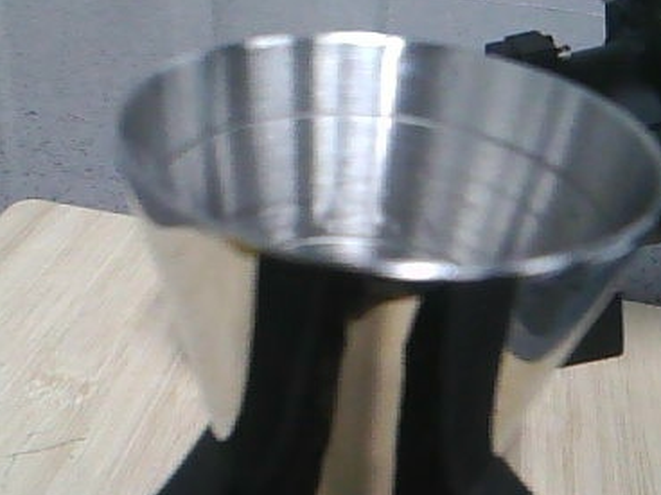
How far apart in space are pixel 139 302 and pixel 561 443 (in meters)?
0.147

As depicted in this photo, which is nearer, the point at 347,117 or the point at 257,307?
the point at 257,307

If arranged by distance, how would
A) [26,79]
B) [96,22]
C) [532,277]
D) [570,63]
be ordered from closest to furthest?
[532,277] < [570,63] < [26,79] < [96,22]

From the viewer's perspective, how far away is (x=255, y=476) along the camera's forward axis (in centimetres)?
8.1

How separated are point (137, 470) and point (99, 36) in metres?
0.404

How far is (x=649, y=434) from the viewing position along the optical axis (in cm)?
27.4

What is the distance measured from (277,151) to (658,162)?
0.128 ft

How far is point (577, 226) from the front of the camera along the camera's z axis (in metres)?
0.084

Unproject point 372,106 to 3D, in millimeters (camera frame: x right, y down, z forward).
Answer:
(5, -16, 97)

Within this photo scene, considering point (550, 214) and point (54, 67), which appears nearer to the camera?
point (550, 214)

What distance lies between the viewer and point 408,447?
7.2 centimetres

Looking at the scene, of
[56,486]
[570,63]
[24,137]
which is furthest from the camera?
[24,137]

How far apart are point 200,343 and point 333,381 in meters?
0.013

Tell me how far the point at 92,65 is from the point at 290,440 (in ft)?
1.652

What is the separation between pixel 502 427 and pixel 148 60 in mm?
513

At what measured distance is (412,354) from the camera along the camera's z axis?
0.063 metres

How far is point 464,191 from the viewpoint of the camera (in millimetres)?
96

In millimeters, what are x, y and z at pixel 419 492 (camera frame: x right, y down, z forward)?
(8, 22, 79)

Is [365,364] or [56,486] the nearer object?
[365,364]

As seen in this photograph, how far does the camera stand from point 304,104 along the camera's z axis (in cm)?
9.6

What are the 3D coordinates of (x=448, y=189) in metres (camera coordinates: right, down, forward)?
(0.013, -0.006, 0.097)

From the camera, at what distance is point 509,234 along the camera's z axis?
3.59 inches

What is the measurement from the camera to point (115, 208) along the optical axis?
39.8cm
